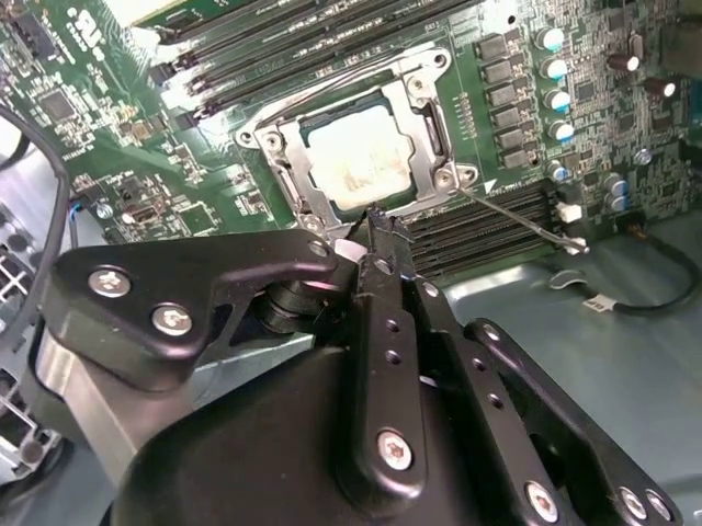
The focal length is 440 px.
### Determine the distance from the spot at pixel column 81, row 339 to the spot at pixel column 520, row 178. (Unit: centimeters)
The spot at pixel column 81, row 339 and the spot at pixel column 520, row 178 sit about 20.3 cm from each other.

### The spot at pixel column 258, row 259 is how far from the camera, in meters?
Looking through the camera, the spot at pixel column 258, row 259 is about 0.096 m away.

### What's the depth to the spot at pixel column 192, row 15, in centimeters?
The spot at pixel column 192, row 15 lies at roughly 16.2 cm from the camera.

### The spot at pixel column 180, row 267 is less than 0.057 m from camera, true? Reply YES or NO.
NO

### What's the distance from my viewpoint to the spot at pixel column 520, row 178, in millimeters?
The range from the camera to the spot at pixel column 520, row 178 is 216 mm.

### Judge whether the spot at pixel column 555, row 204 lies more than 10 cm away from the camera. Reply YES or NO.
YES

